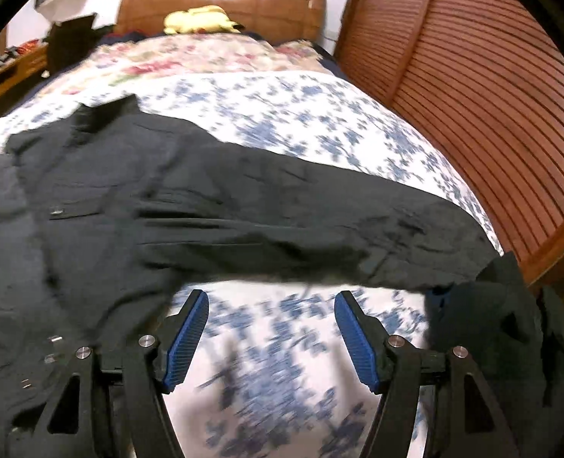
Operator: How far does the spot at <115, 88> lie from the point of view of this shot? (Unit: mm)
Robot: Roughly 428 mm.
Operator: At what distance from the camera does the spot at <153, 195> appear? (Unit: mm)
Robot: Roughly 194 mm.
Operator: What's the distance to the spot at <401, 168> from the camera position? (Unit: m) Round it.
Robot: Roughly 0.31 m.
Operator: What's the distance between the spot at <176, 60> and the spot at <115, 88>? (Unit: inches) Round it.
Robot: Roughly 14 in.
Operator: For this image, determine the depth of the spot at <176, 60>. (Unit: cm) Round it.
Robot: Roughly 67 cm.
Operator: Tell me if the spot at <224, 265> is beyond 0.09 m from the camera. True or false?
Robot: True.
